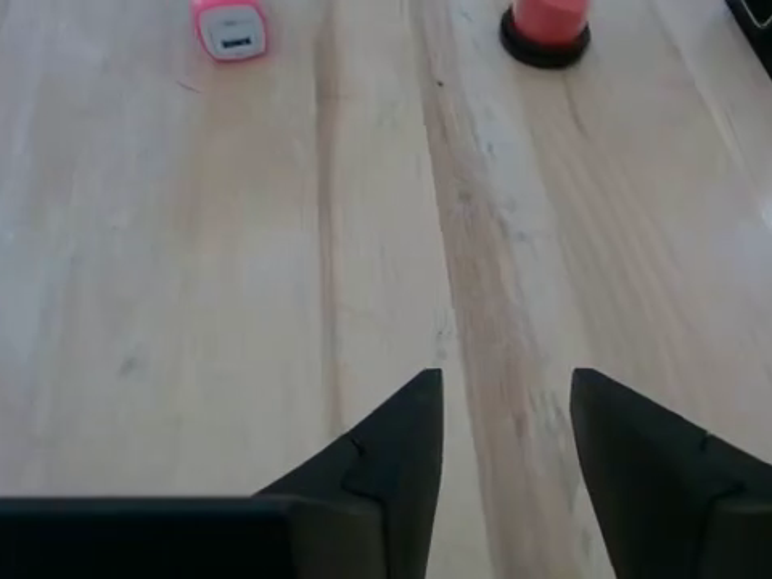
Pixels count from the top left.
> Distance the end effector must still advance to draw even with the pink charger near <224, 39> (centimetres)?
15.4 centimeters
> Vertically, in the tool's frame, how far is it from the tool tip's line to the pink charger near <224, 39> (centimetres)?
8.4 centimeters up
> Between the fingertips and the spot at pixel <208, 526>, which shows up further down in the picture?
the spot at pixel <208, 526>
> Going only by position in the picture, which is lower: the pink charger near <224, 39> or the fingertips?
the fingertips
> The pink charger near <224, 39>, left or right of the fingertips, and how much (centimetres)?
11.2 centimeters left
